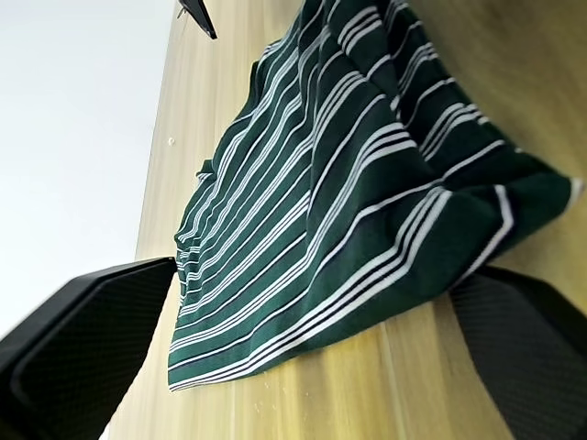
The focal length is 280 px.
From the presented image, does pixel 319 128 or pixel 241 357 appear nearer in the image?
pixel 319 128

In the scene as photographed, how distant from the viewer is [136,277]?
72 millimetres

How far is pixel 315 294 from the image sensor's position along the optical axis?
129mm

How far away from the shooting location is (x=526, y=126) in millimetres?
86

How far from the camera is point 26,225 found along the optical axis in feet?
2.053

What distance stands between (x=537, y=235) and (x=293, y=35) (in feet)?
0.676

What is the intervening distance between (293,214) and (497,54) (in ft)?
0.381

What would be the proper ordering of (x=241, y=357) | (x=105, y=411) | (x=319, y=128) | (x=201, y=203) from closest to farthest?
1. (x=105, y=411)
2. (x=319, y=128)
3. (x=241, y=357)
4. (x=201, y=203)

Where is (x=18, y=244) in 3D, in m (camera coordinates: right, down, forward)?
(-0.630, 0.013, 0.620)

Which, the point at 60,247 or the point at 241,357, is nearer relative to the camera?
the point at 241,357

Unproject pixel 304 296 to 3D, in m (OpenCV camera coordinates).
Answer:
(0.003, 0.031, 0.146)

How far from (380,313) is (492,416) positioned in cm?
4.3

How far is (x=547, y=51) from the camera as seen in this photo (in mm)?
85

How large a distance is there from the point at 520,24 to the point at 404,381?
13.1cm

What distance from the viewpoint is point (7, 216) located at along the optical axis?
608 millimetres

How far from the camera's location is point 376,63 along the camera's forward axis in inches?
4.67

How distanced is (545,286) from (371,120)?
79 mm

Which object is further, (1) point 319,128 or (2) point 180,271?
(2) point 180,271

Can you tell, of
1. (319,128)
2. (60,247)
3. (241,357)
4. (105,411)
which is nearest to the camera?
(105,411)

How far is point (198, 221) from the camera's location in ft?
1.010

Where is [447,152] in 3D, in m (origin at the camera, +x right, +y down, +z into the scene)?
(0.053, -0.031, 0.099)

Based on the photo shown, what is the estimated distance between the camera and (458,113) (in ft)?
0.325

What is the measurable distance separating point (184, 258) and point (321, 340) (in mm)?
237
